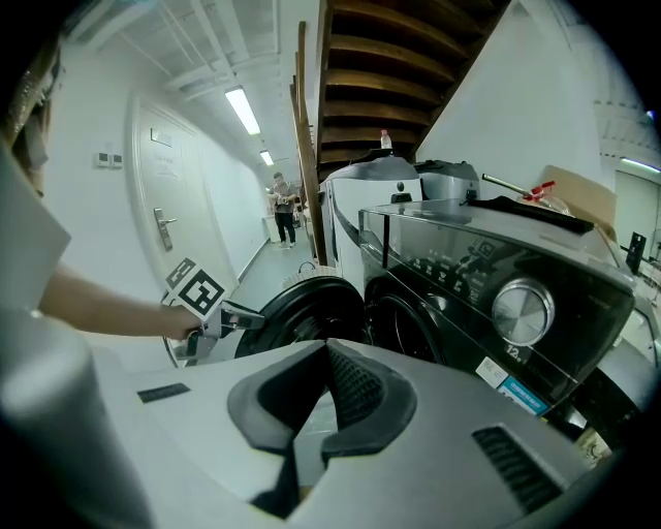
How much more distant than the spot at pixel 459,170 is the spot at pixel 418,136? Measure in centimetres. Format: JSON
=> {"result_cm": 53}
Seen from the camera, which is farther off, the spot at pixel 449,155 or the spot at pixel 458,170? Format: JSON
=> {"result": "spot at pixel 449,155"}
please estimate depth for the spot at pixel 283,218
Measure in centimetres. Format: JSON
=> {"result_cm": 322}
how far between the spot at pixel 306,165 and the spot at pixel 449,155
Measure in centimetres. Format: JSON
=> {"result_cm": 152}
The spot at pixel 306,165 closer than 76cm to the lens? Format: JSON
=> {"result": false}
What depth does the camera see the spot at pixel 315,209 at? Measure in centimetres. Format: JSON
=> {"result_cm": 172}
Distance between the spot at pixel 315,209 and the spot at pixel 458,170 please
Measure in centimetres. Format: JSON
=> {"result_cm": 140}
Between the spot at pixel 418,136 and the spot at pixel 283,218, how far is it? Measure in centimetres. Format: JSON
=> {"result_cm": 278}
